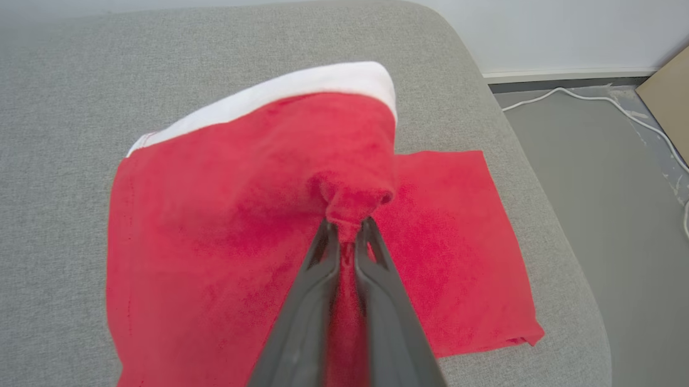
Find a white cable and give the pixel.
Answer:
(661, 133)

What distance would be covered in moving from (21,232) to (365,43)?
0.33 m

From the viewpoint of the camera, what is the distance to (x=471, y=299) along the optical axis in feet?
0.67

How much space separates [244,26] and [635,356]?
811 millimetres

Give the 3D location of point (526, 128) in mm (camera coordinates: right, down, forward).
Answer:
(428, -152, 698)

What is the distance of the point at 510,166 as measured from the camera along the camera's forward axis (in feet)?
0.90

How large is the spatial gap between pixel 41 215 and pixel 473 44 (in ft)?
2.29

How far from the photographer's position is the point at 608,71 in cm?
72.1

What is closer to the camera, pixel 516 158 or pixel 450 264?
pixel 450 264

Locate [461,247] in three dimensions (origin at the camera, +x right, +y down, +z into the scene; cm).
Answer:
(8.3, 3.9, 21.5)

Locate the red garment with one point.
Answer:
(208, 248)

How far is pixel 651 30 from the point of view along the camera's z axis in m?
0.65

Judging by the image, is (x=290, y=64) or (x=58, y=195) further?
(x=290, y=64)

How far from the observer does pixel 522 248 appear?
0.23 meters

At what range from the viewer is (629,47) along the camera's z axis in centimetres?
69.0

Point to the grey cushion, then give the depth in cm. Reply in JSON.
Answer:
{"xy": [33, 91], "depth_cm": 25.8}

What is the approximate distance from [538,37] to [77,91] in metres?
0.77

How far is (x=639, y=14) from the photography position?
1.976 feet

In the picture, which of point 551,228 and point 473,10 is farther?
point 473,10

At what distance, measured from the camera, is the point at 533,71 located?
2.319ft
